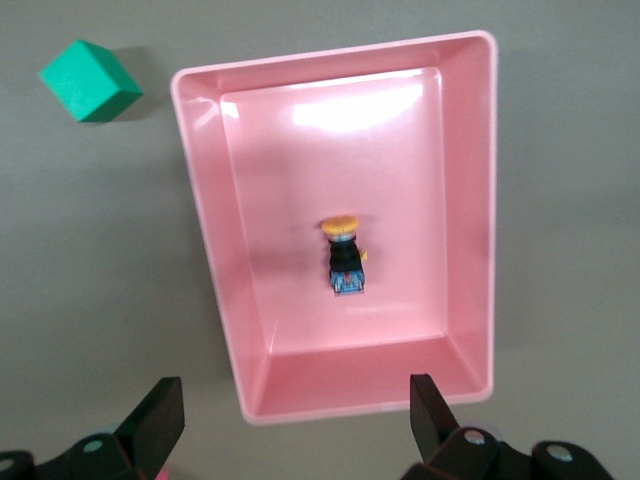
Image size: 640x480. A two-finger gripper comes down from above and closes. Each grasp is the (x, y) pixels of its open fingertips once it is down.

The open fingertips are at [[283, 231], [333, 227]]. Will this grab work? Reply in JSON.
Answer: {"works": false, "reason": "finger_hits_object"}

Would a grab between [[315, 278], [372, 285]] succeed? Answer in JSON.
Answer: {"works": true}

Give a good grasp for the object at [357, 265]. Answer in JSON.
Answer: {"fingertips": [[318, 255], [368, 249]]}

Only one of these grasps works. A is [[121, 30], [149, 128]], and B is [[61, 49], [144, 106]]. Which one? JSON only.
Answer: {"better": "B", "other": "slips"}

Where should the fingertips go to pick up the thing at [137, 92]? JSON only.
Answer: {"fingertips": [[85, 33], [109, 132]]}

